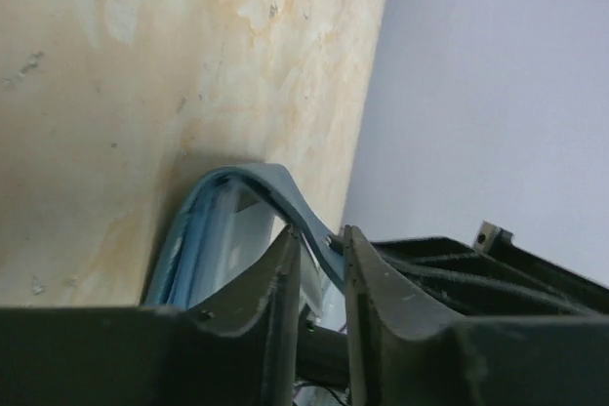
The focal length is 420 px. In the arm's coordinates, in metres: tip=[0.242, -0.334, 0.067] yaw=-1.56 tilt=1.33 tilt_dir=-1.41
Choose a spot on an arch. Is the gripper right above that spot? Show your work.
Arch: pixel (223, 227)
Where the gripper would land: (182, 206)
Offset right in the image ≈ 0.014 m
Offset up in the image ≈ -0.025 m
Image right, in the arm's axes = (cos(yaw), sin(yaw)) = (cos(-1.56), sin(-1.56)) = (0.011, -1.000)
Image up, in the arm's axes = (-sin(yaw), cos(yaw)) = (1.000, 0.011)
Move = offset right × image right + offset up × image up = 0.014 × (0.011, -1.000) + (-0.025) × (1.000, 0.011) = (-0.025, -0.014) m
Goal = tip + move = (0.242, -0.334) + (-0.025, -0.014) = (0.217, -0.348) m
Length of the move = √((-0.025)² + (-0.014)²) = 0.029 m
Lined up (within 0.02 m)? 0.029 ≥ 0.02, so no
